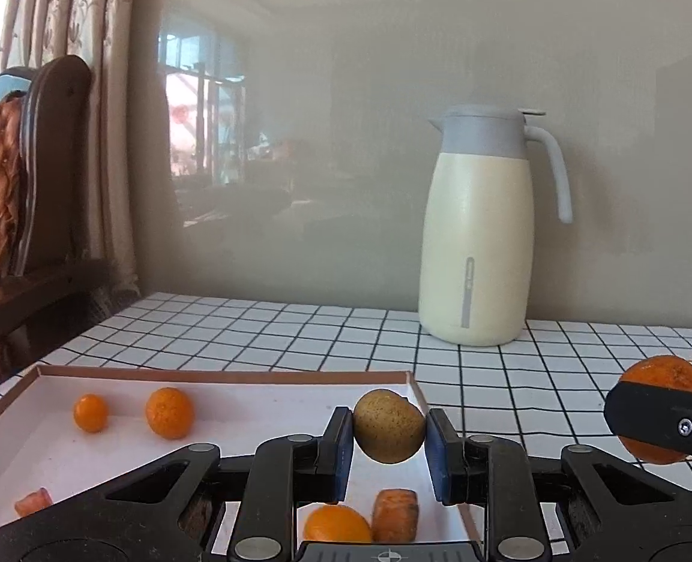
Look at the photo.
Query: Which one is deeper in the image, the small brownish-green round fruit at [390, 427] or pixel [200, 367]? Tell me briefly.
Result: Probably pixel [200, 367].
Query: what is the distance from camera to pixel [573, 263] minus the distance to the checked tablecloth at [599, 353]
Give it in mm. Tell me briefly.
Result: About 107 mm further away.
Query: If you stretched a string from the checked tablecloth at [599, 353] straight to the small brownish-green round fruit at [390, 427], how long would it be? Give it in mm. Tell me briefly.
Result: approx 440 mm
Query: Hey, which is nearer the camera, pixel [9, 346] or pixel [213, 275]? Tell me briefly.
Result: Pixel [9, 346] is closer.
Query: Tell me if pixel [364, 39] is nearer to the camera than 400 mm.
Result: No.
